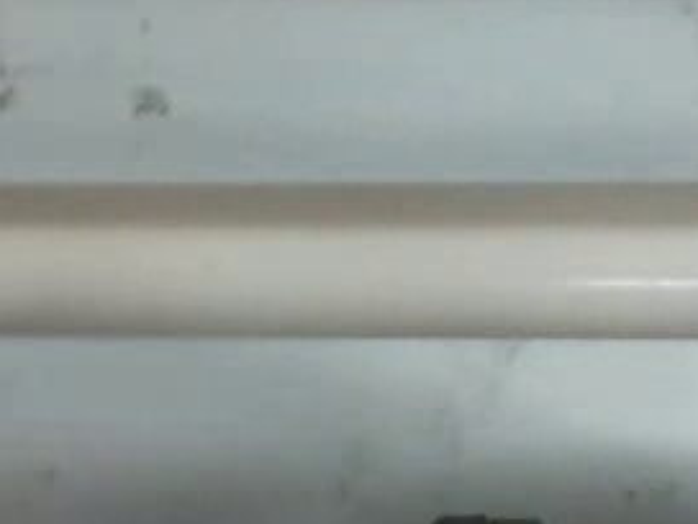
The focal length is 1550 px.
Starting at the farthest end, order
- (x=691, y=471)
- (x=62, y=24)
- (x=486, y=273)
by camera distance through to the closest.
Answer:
(x=62, y=24)
(x=691, y=471)
(x=486, y=273)

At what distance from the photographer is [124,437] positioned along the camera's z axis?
0.313 m

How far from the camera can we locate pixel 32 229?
198mm

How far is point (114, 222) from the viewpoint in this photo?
19.9 centimetres

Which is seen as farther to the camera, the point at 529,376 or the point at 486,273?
the point at 529,376

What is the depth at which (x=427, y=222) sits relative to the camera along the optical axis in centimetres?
20.0

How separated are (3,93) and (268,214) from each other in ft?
0.531

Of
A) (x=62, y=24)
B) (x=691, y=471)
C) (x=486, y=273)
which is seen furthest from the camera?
(x=62, y=24)

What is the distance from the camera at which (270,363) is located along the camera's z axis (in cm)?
32.0

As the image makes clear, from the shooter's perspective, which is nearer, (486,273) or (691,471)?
(486,273)

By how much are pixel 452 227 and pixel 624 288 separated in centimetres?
2.3

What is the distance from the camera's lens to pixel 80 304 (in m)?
0.198

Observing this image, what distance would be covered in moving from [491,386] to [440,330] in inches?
4.65

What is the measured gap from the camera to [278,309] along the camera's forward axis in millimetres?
200

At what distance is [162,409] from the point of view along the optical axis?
316 mm

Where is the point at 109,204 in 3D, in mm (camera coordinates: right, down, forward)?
(-31, -8, 201)

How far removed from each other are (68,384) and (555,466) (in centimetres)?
10.1

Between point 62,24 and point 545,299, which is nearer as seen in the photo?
point 545,299

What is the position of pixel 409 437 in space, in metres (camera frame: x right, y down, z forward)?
(0.012, 0.036, 0.314)

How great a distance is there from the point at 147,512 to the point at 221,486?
1.6 cm

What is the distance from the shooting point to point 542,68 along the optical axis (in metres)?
0.348

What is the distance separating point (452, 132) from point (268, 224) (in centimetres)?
14.8

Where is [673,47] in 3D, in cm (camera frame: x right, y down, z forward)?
(7.1, -4.7, 35.0)
